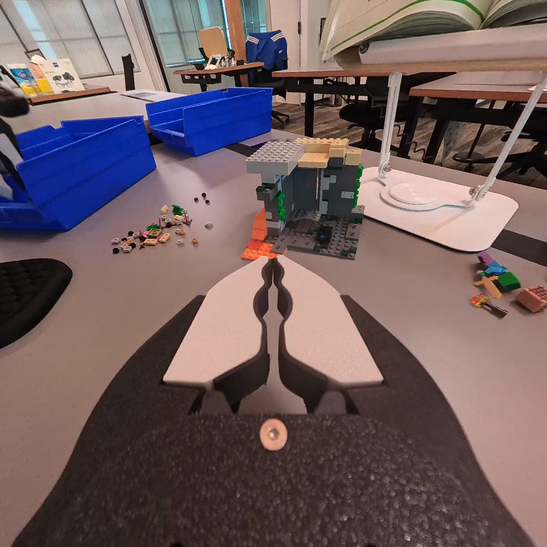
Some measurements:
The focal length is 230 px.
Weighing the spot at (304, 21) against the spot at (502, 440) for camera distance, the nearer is the spot at (502, 440).
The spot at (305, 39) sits 400.5 centimetres from the camera.
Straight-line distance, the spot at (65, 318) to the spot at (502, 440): 36.4 centimetres.
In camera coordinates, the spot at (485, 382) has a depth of 16.0 centimetres.
